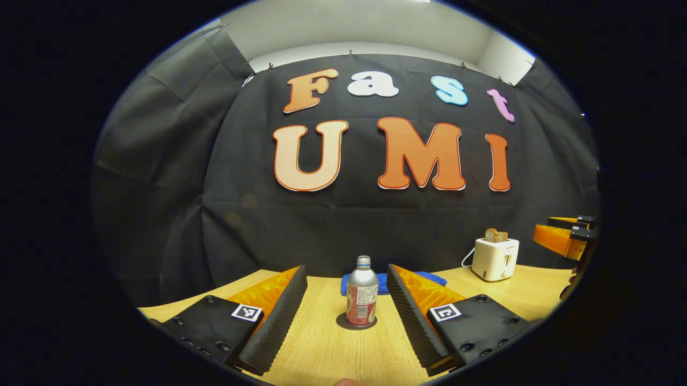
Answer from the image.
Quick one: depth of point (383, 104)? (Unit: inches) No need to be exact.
24 inches

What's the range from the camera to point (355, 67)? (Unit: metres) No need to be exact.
0.63 metres

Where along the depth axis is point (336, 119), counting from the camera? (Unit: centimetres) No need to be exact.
61 centimetres

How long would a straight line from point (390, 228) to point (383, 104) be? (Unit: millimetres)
574 millimetres

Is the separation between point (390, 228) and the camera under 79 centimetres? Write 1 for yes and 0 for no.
1

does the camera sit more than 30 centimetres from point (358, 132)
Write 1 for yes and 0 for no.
1

